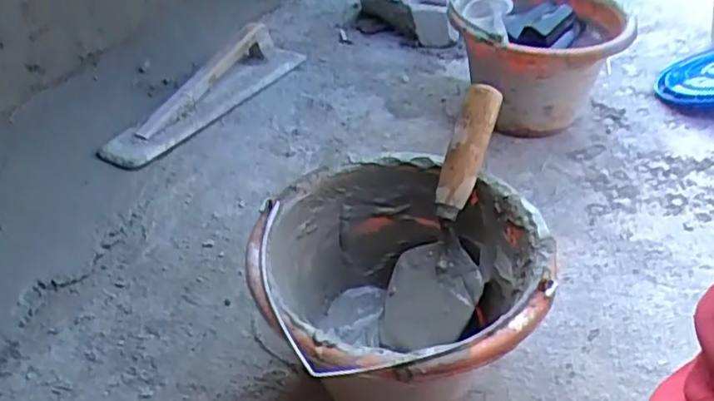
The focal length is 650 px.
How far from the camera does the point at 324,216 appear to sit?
63.0 cm

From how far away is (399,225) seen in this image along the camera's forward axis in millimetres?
674

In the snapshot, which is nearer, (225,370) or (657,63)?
(225,370)

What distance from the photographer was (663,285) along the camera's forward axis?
2.361 ft

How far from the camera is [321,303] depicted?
65.4 cm

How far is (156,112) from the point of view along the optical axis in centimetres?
99.8

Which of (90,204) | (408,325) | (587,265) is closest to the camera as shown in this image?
(408,325)

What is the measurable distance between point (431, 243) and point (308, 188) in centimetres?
13.9

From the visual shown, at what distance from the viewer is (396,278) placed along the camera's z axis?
654 mm

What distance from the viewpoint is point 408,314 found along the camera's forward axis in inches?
24.46

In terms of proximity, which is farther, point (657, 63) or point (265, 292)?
point (657, 63)

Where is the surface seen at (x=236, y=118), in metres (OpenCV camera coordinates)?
(-0.185, -0.126, 1.002)

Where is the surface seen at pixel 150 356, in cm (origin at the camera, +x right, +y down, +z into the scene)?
(-21.0, 15.8, 66.2)

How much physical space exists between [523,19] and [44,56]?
749 millimetres

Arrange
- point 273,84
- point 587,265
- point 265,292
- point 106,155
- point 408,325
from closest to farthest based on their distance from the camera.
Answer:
point 265,292 < point 408,325 < point 587,265 < point 106,155 < point 273,84

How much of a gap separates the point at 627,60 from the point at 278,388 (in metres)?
0.807

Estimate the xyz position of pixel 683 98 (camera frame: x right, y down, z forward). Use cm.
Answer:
(49.5, -15.4, 98.8)

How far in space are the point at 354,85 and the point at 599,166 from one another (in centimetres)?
41.0

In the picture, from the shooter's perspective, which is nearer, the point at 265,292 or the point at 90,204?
the point at 265,292

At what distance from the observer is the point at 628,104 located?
1.022m

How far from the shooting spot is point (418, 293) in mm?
635

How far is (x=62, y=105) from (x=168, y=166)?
0.251 meters

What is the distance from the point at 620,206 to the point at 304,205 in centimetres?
45.0
